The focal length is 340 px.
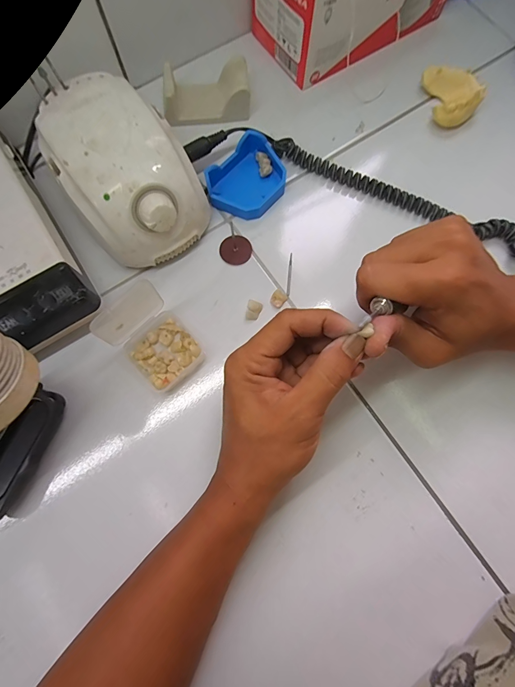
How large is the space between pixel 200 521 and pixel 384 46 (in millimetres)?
482

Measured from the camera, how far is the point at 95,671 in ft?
0.64

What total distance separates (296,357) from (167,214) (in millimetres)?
153

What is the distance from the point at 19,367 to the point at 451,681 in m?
0.31

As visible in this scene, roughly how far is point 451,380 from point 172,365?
9.51 inches

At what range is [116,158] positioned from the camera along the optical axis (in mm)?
263

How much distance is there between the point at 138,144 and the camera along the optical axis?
267 millimetres

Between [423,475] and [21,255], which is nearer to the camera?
[21,255]

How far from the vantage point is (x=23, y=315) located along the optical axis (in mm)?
254

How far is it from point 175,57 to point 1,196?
0.34 m

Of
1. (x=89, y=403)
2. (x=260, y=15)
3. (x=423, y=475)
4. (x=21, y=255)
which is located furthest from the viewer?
(x=260, y=15)

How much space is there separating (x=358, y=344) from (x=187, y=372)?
15.1 centimetres

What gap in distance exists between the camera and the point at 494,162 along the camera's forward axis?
47.2 centimetres

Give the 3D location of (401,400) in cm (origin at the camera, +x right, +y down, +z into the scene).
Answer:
(12.5, 4.9, 29.7)

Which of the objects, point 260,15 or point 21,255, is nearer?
point 21,255

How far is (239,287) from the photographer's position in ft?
1.06

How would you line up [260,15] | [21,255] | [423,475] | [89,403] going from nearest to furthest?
[21,255] → [423,475] → [89,403] → [260,15]

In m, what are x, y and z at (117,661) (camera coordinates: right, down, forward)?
(-0.082, 0.184, 0.198)

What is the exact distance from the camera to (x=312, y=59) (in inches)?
13.74

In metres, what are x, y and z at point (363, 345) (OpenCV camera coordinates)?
(0.069, 0.001, 0.221)

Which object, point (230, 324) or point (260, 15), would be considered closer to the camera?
point (230, 324)

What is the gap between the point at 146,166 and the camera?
0.874 ft

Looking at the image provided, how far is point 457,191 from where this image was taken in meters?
0.54
